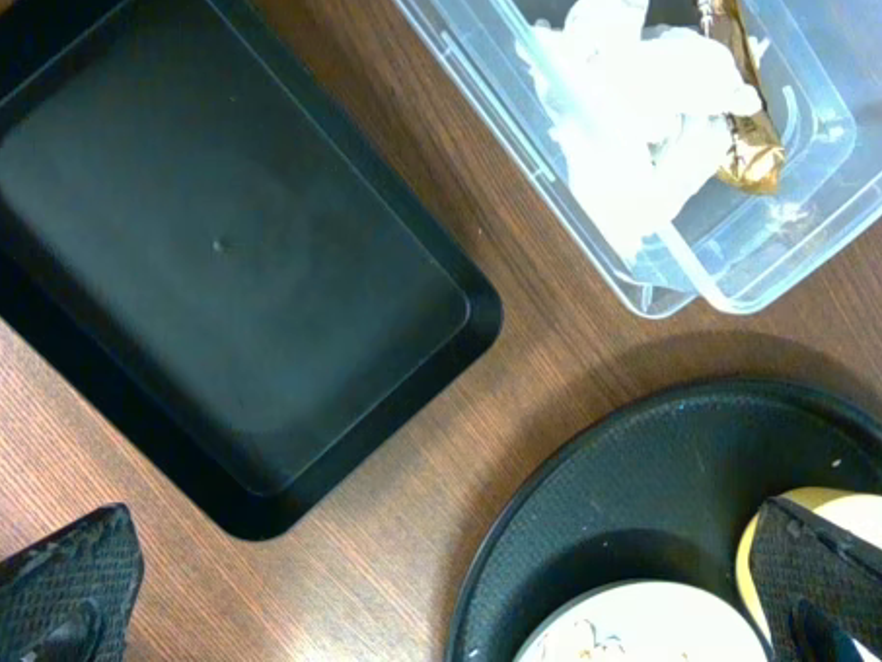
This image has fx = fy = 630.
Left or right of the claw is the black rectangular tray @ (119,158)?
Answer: left
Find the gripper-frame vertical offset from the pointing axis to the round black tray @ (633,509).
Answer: down 21.4 cm
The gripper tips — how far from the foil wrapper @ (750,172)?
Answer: 34.4 cm
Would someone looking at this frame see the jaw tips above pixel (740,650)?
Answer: yes
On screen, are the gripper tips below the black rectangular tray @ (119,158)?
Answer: yes
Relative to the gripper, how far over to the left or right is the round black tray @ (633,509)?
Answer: right 11.5 cm
